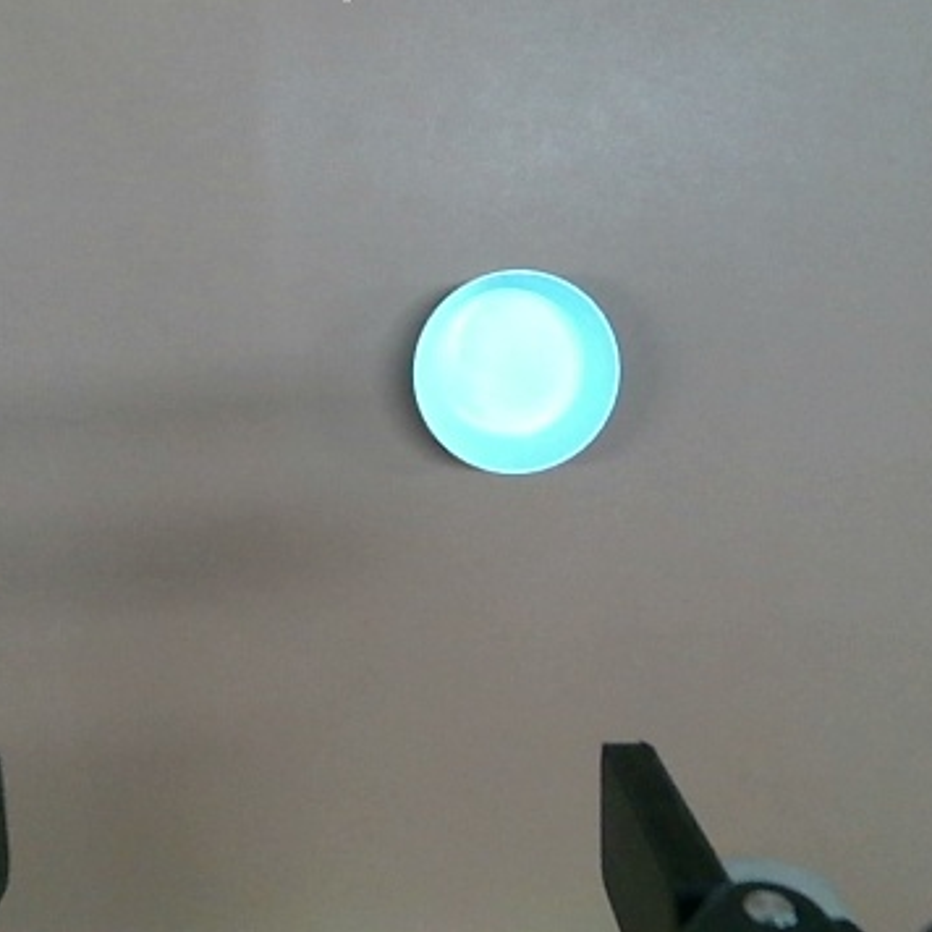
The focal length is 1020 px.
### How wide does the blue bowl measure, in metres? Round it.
0.12

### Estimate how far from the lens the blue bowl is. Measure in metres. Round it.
0.62

